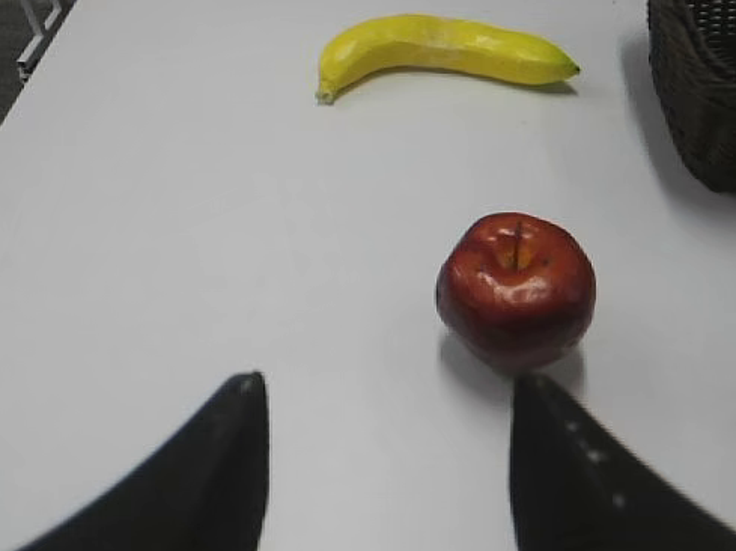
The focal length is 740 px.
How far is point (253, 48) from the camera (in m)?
0.54
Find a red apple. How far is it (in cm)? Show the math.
Position in the image: (513, 289)
Opposite edges: (464, 236), (573, 345)
Apparent size = √((573 - 464)² + (345 - 236)²) = 154 px
Actual size ≈ 6.9 cm
Distance = focal length · actual size / apparent size = 740 · 6.9 / 154 = 33.2 cm
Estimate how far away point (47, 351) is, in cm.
38.1
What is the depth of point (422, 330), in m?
0.39
